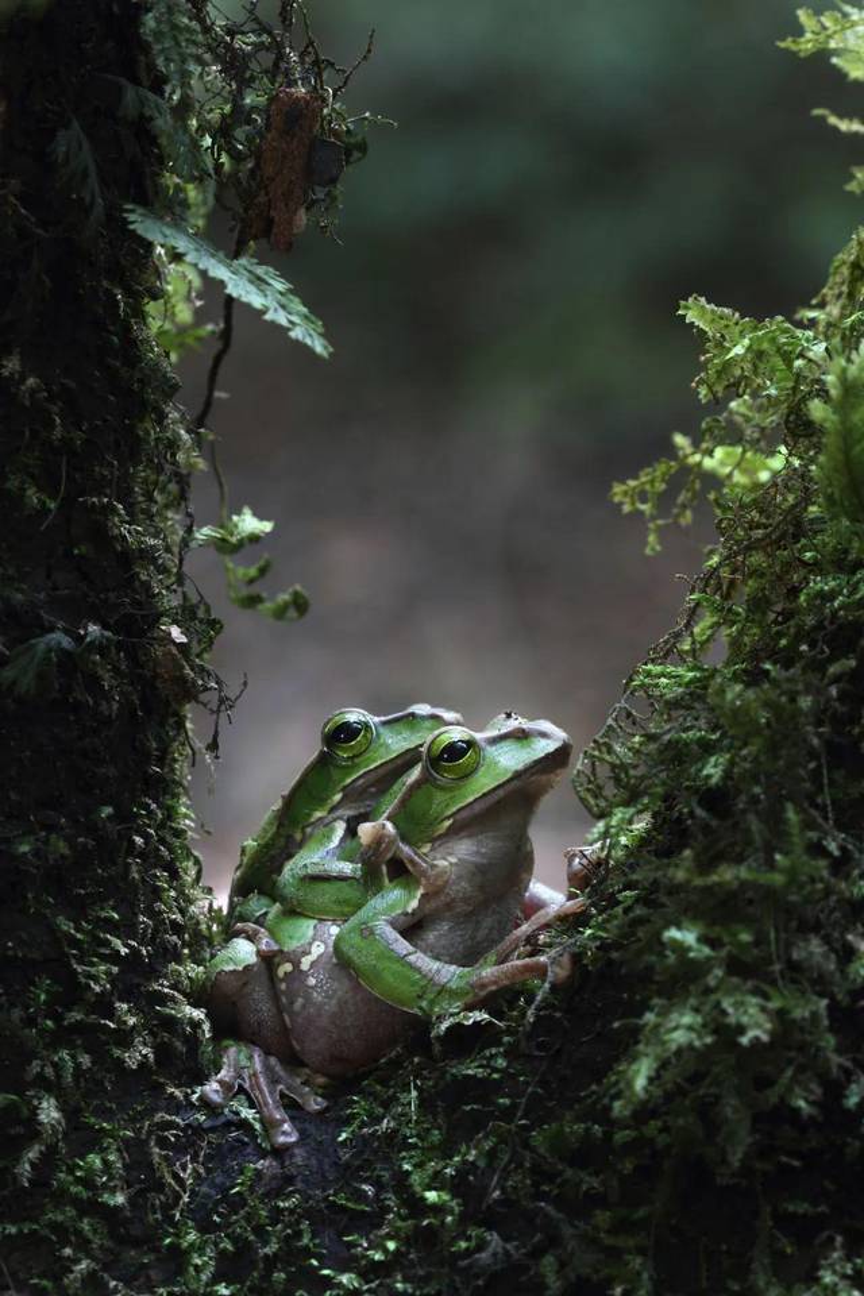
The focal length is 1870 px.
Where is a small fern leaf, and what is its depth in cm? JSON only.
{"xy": [236, 278], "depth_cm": 27.5}
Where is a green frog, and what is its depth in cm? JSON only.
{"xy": [409, 891], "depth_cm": 29.3}
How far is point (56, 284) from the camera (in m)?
0.27
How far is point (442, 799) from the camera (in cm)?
30.0
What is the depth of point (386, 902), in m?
0.29
